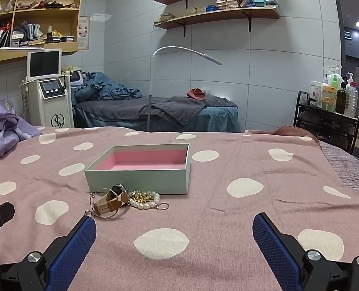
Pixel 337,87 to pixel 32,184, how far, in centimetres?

129.7 cm.

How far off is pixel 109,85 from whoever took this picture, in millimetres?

2010 mm.

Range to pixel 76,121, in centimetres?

190.5 cm.

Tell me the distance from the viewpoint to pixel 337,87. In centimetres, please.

75.3 cm.

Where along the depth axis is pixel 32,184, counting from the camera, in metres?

0.349 m.

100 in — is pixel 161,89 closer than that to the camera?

Yes.

